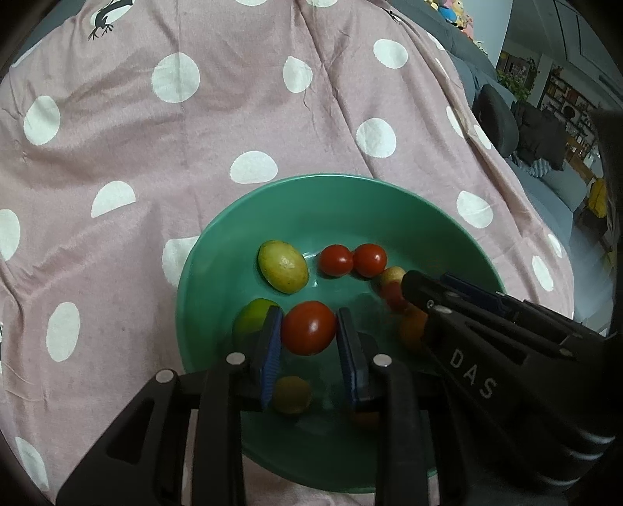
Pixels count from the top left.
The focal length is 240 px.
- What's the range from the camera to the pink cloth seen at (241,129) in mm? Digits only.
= 305
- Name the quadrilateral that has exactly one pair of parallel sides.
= A trapezoid (or trapezium)
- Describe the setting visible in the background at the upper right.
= It looks like an indoor living space with a grey-blue sofa and shelves.
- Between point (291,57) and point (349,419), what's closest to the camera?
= point (349,419)
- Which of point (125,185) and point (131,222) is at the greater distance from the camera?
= point (125,185)
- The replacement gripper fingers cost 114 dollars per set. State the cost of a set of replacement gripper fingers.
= 114 dollars
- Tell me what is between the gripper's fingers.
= A round red tomato is between the gripper's fingers.
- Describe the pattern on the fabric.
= The fabric has white dots on a dusty pink background.
